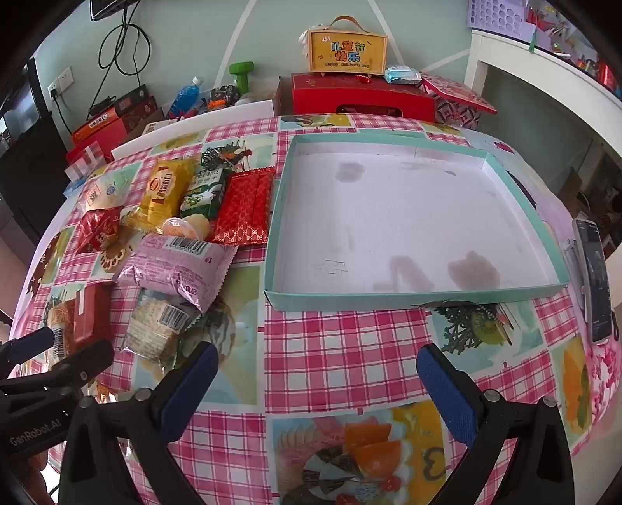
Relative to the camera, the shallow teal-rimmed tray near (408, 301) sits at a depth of 0.160m.
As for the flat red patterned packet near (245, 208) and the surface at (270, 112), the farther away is the surface at (270, 112).
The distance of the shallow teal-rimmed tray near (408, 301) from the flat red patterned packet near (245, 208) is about 0.178m.
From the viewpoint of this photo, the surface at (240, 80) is 0.497m away.
